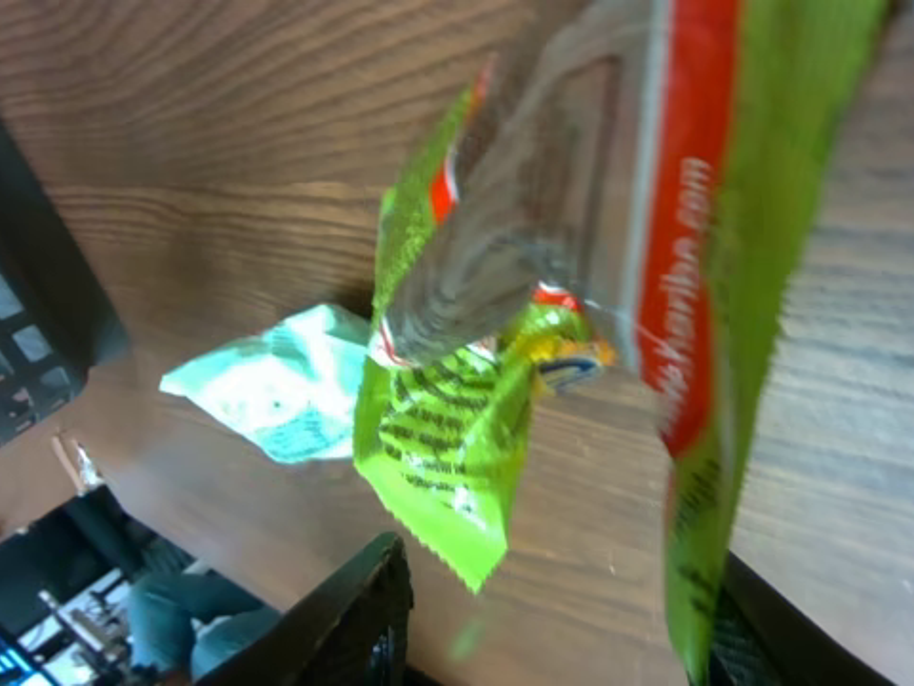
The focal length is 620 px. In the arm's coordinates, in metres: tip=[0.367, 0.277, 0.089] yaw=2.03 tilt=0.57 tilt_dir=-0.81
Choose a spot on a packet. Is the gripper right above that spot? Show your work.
Packet: pixel (667, 208)
Where the gripper would land: (735, 298)
Gap right in the image ≈ 0.003 m
Gap up in the image ≈ 0.050 m
Image right, in the arm's axes = (cos(yaw), sin(yaw)) = (cos(2.03), sin(2.03)) = (-0.443, 0.896)
Image up, in the arm's axes = (-sin(yaw), cos(yaw)) = (-0.896, -0.443)
Move = gap right * image right + gap up * image up = 0.003 * (-0.443, 0.896) + 0.050 * (-0.896, -0.443) = (-0.046, -0.019) m
Target = tip + move = (0.367, 0.277) + (-0.046, -0.019) = (0.321, 0.258) m
Distance to move = sqrt((-0.046)^2 + (-0.019)^2) = 0.050 m
Lined up (within 0.02 m)? 0.050 >= 0.02, so no
